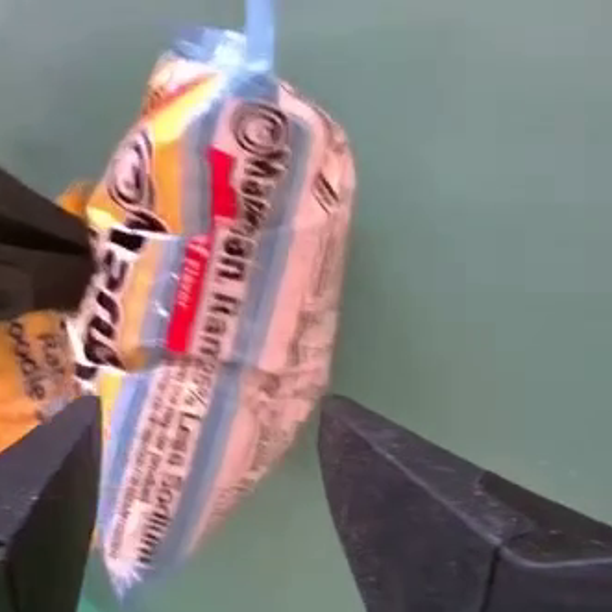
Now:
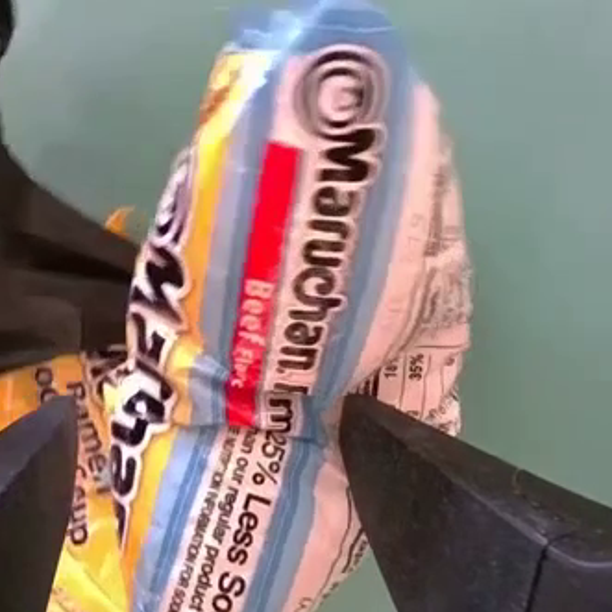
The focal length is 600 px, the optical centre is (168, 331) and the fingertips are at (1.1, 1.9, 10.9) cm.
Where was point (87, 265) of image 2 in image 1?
[39, 238]
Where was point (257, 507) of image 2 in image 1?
[190, 422]
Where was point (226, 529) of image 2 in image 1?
[166, 440]
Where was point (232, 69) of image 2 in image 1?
[171, 71]
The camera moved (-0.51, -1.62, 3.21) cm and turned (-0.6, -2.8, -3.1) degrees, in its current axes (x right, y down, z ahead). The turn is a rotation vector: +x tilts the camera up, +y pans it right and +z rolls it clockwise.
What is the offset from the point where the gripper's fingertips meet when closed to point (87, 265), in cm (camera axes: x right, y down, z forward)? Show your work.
Match in image 1: (39, 238)
Lens distortion: small
Without the rotation = (39, 238) rotated by (0.6, 2.8, 3.1) degrees = (74, 226)
Parallax in y = 226 − 265 = -39 px
Pixels from centre = 226 − 331 = -105 px
Depth = (focal length × move down − pixels from centre × move ahead) ÷ parallax = (600 × (-1.62) − (-105) × 3.21) ÷ (-39) = (-972 − (-337.05)) ÷ (-39) = -634.95 ÷ (-39) = 16.3 cm
Right of the camera = (x − centre x) × depth ÷ focal length = (87 − 168) × 16.3 ÷ 600 = -2.2 cm
Down from the camera = (y − centre y) × depth ÷ focal length = (265 − 331) × 16.3 ÷ 600 = -1.8 cm
Offset = (right, down, depth) − fingertips = (-2.2, -1.8, 16.3) − (1.1, 1.9, 10.9) = (-3.3, -3.7, 5.4) cm
Between the fingers? no
